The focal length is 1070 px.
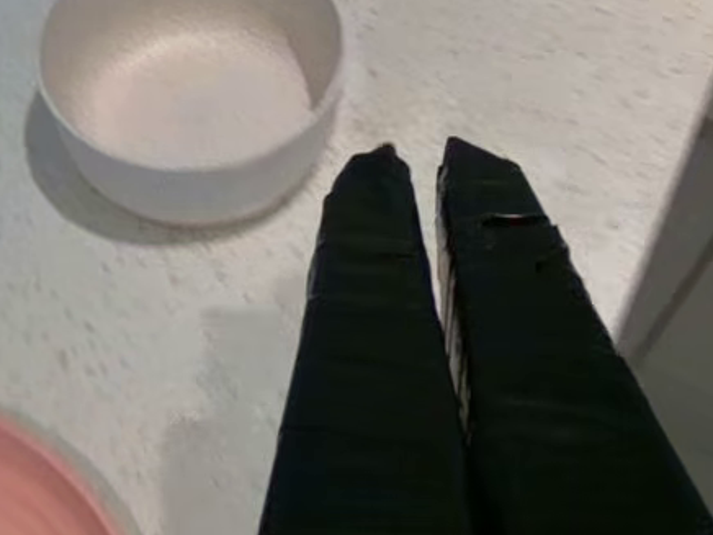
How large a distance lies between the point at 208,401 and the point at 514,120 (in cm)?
17.5

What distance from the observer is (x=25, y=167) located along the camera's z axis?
423mm

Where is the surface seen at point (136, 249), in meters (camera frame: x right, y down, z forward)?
(-0.085, -0.007, 0.405)

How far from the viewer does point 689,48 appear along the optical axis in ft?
1.538

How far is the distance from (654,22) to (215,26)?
0.197 meters

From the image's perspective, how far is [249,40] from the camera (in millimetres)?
448

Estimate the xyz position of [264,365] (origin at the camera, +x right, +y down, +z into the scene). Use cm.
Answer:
(-3.4, 3.5, 38.1)

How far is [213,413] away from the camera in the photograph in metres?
0.373

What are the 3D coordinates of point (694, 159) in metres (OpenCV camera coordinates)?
(0.163, -0.053, 0.516)

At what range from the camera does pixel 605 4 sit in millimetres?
480

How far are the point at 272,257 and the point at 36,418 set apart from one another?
10.4 cm

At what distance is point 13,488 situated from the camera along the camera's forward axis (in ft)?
1.095

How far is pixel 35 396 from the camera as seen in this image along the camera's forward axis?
1.221 feet

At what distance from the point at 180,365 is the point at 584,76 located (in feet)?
0.705

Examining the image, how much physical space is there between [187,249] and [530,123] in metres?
0.152

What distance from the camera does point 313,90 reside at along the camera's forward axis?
43.2 centimetres

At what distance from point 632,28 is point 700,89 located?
4.2cm

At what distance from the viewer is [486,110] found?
44.6 centimetres
